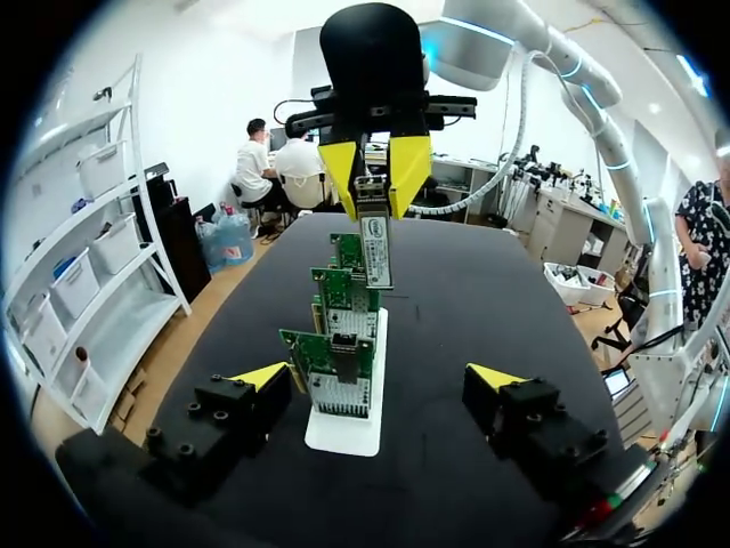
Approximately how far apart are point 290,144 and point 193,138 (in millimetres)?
1015

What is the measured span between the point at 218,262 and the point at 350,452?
204.5cm

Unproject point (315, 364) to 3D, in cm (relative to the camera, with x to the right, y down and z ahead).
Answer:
(-4.6, 6.5, 17.0)

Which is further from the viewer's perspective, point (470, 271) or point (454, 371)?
point (470, 271)

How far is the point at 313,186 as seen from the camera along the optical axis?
1.93 meters

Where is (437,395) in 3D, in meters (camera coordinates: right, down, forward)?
(0.076, 0.144, 0.268)

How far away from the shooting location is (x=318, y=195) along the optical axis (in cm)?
201.8

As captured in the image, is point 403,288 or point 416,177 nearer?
point 416,177

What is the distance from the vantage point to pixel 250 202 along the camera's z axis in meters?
2.09

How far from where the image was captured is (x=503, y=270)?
0.51m

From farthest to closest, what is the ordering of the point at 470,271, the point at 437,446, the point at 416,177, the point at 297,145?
the point at 297,145 > the point at 470,271 > the point at 437,446 > the point at 416,177

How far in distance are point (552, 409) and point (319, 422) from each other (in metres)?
0.24

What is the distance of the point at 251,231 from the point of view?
2.30 metres

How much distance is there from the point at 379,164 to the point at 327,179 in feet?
1.95

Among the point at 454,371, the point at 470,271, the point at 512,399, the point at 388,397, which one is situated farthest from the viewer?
the point at 470,271

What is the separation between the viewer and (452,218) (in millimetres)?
2718

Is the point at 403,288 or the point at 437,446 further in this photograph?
the point at 403,288

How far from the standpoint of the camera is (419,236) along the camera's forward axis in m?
0.62

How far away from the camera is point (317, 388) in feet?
0.59

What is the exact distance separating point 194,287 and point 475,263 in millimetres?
1851

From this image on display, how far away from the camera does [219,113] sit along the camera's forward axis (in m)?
1.64

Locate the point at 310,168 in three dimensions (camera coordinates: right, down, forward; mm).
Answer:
(-553, -938, 1825)

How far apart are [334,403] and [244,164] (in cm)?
240.8
